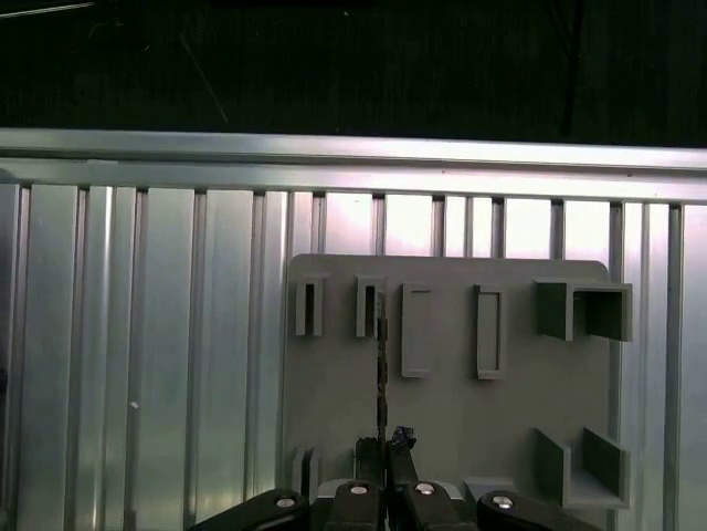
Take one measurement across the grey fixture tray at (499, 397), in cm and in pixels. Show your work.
True size ≈ 21.1 cm
Opposite edges: (284, 375), (608, 385)
Size in the image = √((608 - 284)² + (385 - 375)²) = 324 px
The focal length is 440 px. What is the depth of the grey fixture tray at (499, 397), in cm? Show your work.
Distance from the camera = focal length · true size / size in the image = 440 · 21.1 / 324 = 28.7 cm
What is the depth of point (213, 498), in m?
0.287
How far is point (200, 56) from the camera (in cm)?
109.8
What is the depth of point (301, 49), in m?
1.101
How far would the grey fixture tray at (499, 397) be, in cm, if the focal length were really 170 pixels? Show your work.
Distance from the camera = focal length · true size / size in the image = 170 · 21.1 / 324 = 11.1 cm
